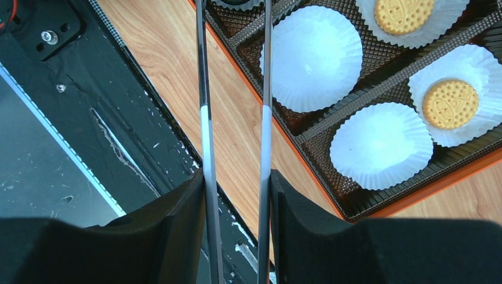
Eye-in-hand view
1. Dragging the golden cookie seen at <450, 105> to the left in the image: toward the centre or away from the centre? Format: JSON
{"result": "toward the centre"}
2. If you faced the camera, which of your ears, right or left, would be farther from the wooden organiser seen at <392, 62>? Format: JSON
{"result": "right"}
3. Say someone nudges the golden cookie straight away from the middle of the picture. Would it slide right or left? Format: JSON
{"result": "right"}
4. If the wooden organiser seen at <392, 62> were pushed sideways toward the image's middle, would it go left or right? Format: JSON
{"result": "left"}
